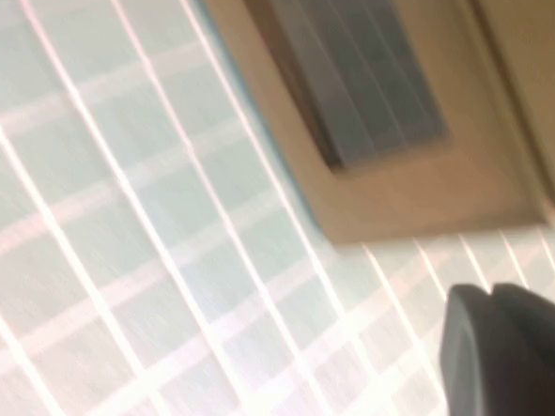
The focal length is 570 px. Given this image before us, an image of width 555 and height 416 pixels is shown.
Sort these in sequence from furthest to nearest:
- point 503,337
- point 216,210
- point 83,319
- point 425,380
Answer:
1. point 425,380
2. point 216,210
3. point 83,319
4. point 503,337

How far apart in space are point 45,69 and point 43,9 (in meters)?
0.03

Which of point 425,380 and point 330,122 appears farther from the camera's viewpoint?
point 425,380

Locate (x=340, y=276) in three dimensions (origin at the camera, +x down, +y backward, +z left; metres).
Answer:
(0.045, -0.374, -0.042)

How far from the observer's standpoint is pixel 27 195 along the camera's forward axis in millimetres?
275

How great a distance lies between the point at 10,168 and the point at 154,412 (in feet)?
0.47

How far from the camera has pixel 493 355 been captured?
0.07 m

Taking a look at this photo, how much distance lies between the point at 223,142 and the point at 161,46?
0.06m

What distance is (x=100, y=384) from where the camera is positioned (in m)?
0.28

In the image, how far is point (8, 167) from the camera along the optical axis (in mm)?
273

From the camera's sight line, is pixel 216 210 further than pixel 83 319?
Yes

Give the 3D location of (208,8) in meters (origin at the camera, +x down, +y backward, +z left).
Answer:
(-0.118, -0.341, 0.041)

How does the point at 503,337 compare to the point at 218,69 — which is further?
the point at 218,69

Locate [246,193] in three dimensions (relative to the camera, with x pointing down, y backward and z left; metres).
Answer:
(-0.009, -0.344, 0.019)

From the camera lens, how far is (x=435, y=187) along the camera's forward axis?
0.831ft

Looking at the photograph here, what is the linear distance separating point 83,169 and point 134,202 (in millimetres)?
31

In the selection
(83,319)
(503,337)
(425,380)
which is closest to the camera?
(503,337)

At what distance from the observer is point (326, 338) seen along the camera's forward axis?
1.184ft

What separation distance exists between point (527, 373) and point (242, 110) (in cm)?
30.0

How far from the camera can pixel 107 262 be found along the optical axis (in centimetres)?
29.2

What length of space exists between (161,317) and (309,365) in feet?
0.33

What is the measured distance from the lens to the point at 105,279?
0.29 meters

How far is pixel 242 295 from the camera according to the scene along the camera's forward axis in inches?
13.09
